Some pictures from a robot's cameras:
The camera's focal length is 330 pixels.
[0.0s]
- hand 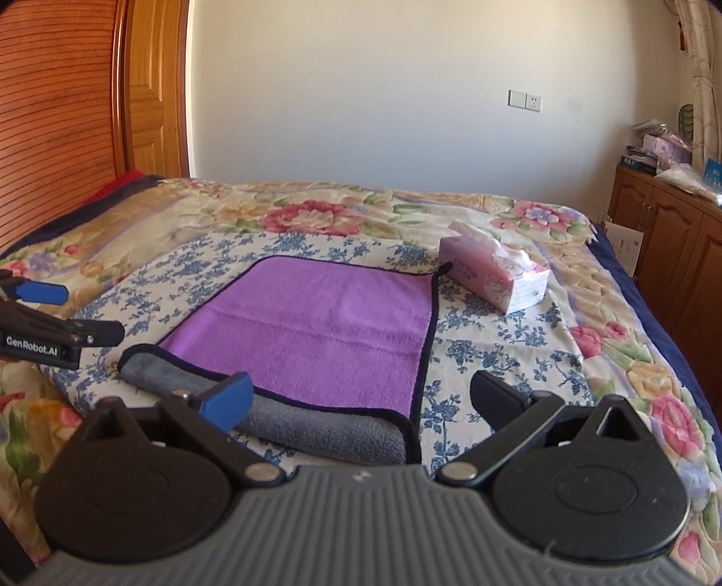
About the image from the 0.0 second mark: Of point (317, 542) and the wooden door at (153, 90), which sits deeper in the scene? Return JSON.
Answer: {"answer": "wooden door at (153, 90)"}
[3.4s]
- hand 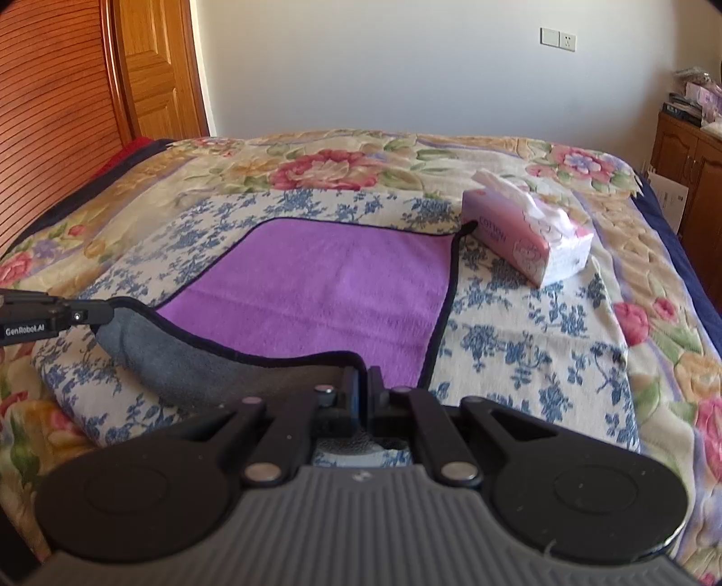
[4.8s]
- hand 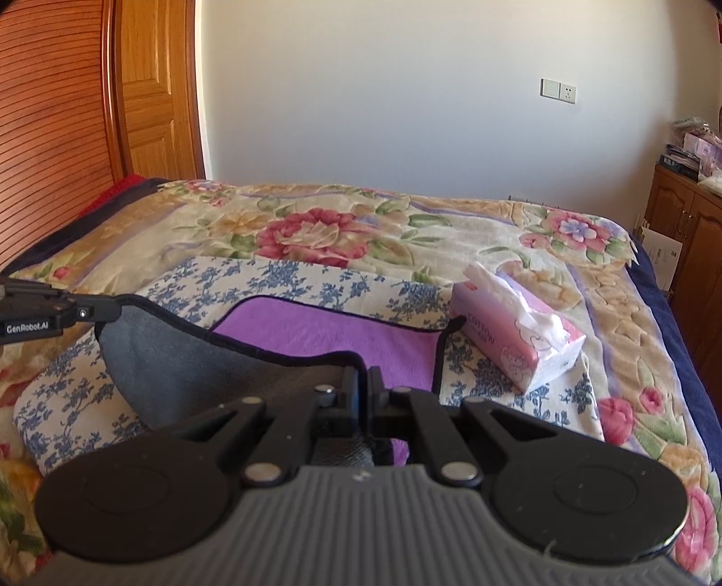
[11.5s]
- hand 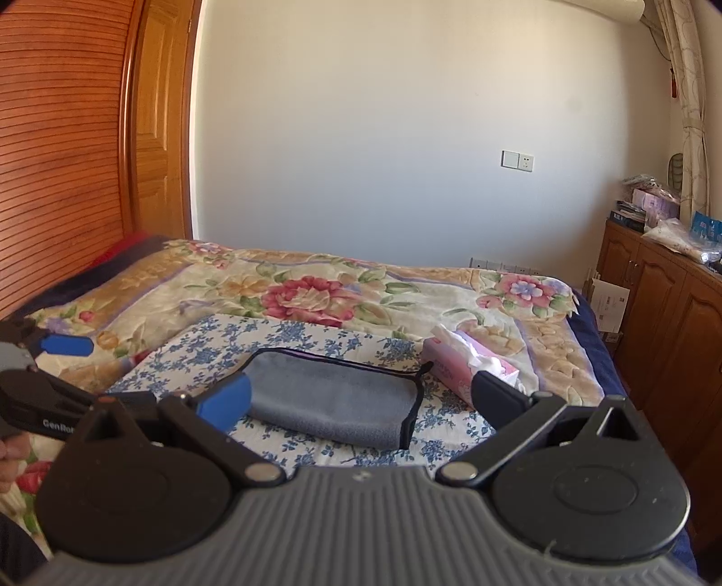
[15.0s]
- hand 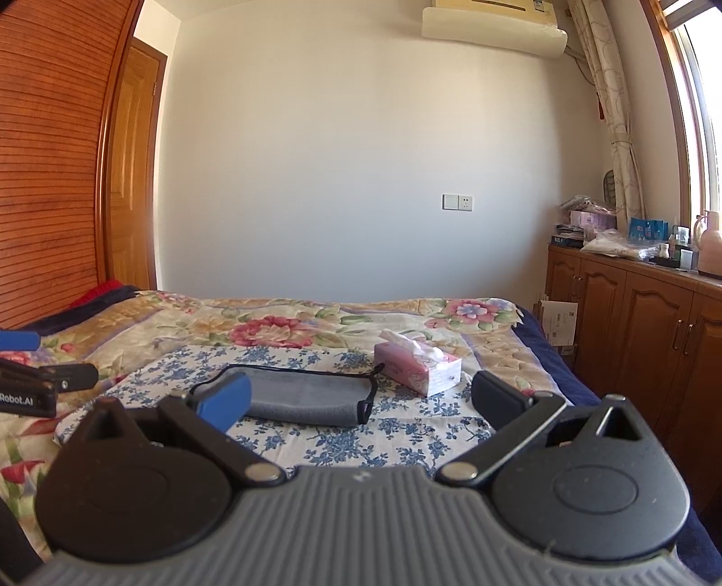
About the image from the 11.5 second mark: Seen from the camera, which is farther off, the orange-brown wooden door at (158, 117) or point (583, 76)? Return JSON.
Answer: {"answer": "orange-brown wooden door at (158, 117)"}
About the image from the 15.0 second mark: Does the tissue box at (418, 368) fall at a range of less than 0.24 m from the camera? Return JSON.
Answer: {"answer": false}
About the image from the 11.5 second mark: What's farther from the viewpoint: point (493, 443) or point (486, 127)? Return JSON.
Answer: {"answer": "point (486, 127)"}
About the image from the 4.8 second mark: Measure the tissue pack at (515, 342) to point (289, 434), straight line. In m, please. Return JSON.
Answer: {"answer_m": 0.31}
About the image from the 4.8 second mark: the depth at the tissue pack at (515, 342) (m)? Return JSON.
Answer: {"answer_m": 0.32}
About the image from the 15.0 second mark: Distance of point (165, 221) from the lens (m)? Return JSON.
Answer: {"answer_m": 1.98}
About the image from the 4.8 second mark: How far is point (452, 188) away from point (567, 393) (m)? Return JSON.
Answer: {"answer_m": 1.42}
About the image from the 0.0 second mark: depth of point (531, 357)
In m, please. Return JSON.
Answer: {"answer_m": 0.34}
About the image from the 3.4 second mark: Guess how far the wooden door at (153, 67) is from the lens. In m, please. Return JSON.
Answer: {"answer_m": 1.22}
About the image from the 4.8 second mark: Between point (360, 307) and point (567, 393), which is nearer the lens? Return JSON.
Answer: {"answer": "point (567, 393)"}
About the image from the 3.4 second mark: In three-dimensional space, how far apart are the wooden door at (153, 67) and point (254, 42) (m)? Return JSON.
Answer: {"answer_m": 0.59}
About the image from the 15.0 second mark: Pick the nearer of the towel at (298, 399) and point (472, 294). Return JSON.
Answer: {"answer": "towel at (298, 399)"}
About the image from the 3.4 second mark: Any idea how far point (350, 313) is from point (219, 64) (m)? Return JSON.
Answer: {"answer_m": 2.05}
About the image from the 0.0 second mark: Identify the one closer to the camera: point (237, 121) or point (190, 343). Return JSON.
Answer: {"answer": "point (190, 343)"}
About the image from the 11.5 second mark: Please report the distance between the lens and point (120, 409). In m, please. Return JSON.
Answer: {"answer_m": 0.07}
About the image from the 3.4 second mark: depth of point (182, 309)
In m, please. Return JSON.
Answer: {"answer_m": 0.33}
